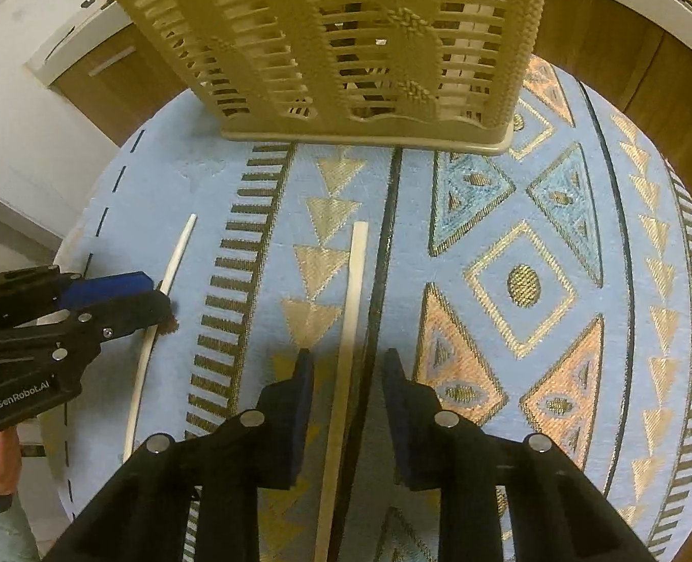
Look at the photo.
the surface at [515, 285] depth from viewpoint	127 millimetres.
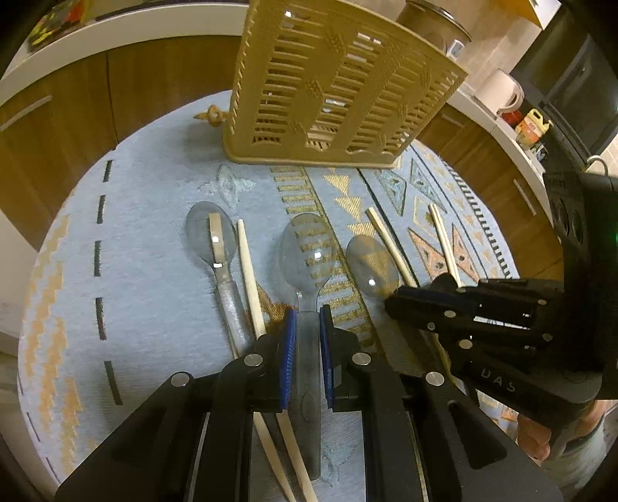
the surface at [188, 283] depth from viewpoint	126 millimetres.
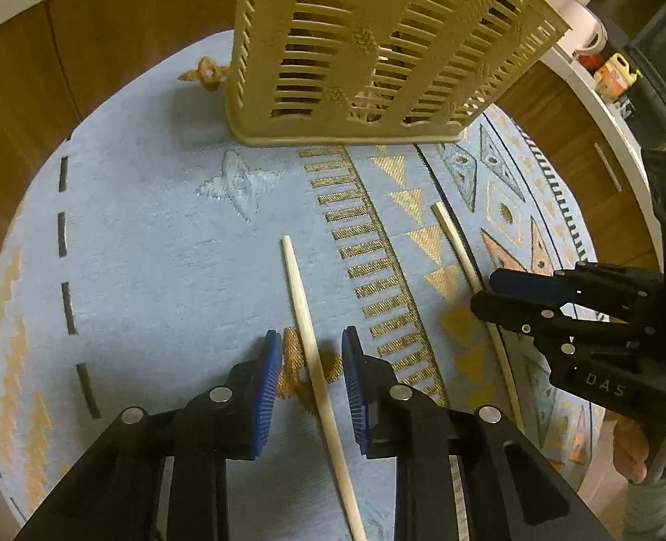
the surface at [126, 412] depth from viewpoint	59 millimetres.
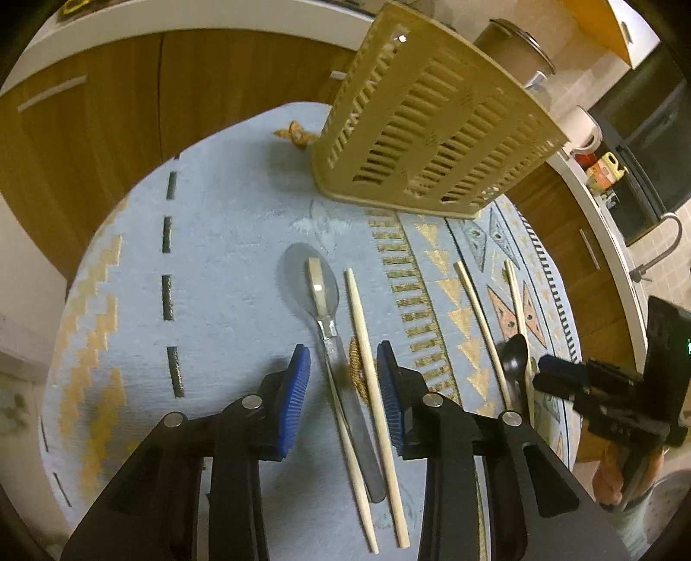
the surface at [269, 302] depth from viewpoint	143 millimetres.
